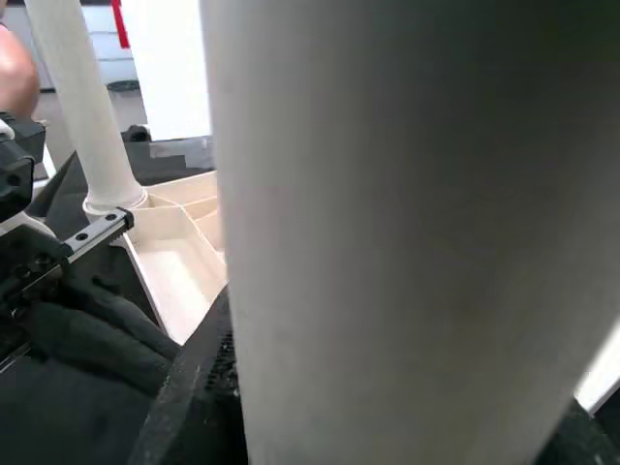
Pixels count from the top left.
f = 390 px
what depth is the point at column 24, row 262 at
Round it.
Approximately 7 inches
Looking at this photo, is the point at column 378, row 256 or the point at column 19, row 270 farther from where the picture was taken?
The point at column 19, row 270
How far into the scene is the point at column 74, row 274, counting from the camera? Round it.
Approximately 8 inches
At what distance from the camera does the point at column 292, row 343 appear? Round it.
Approximately 2 inches
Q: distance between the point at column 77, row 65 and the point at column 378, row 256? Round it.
Approximately 15 inches
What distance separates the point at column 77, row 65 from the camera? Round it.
Approximately 13 inches
